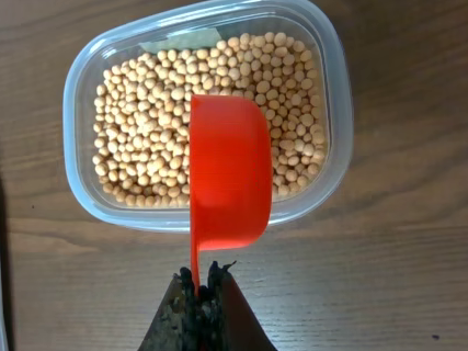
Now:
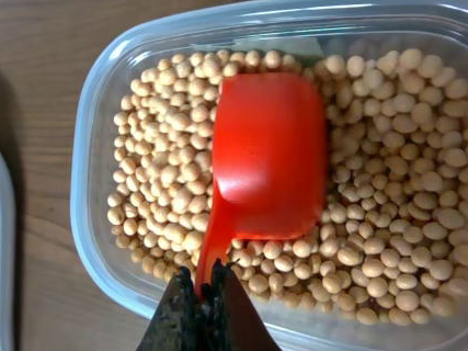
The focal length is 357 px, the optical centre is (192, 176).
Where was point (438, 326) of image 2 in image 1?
[311, 180]
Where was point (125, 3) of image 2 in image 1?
[79, 33]
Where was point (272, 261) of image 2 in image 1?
hidden
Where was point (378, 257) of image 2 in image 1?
[275, 154]
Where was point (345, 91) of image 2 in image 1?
[242, 57]
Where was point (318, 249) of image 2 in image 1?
hidden
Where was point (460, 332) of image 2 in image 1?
[320, 176]
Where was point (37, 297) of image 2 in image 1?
[27, 288]
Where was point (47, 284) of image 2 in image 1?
[35, 273]
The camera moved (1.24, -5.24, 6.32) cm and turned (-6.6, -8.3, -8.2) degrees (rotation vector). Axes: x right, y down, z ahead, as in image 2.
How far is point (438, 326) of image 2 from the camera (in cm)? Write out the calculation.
Same point in image 1: (311, 180)
Lens distortion: small
Corrected for the turn = (311, 180) rotated by (6.6, 8.3, 8.2) degrees = (373, 160)
Disparity in y = 160 - 326 = -166 px
Pixels from centre = 160 - 176 = -16 px
Depth = (focal length * move down - pixels from centre * move ahead) / disparity = (357 * (-5.24) - (-16) * 6.32) / (-166) = (-1870.68 - (-101.12)) / (-166) = -1769.56 / (-166) = 10.7 cm
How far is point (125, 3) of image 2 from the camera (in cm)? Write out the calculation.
Same point in image 1: (79, 33)
Lens distortion: small
Corrected for the turn = (79, 33) rotated by (6.6, 8.3, 8.2) degrees = (154, -23)
Disparity in x = 154 - 125 = 29 px
Pixels from centre = 154 - 192 = -38 px
Depth = (focal length * move right - pixels from centre * move ahead) / disparity = (357 * 1.24 - (-38) * 6.32) / 29 = (442.68 - (-240.16)) / 29 = 682.84 / 29 = 23.5 cm
